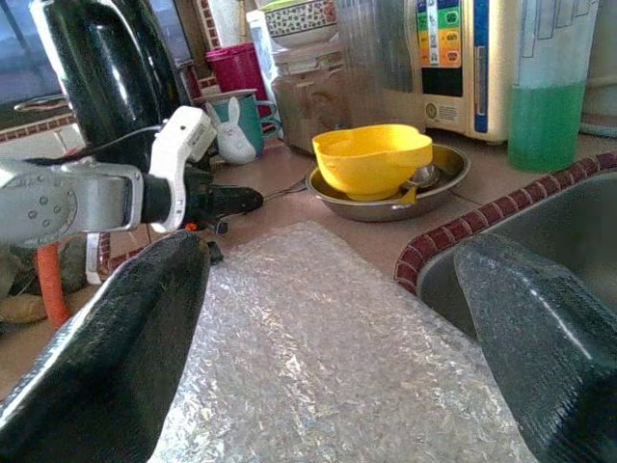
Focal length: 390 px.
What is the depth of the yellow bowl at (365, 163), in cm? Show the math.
True span ~ 11.1 cm
Opposite edges: (320, 170), (431, 155)
Span in pixels = sqrt((431 - 320)**2 + (170 - 155)**2) = 112 px
Depth = focal length * true span / span in pixels = 390 * 11.1 / 112 = 38.7 cm
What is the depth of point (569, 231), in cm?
39.0
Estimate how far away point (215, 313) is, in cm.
27.1
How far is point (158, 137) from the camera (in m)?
0.370
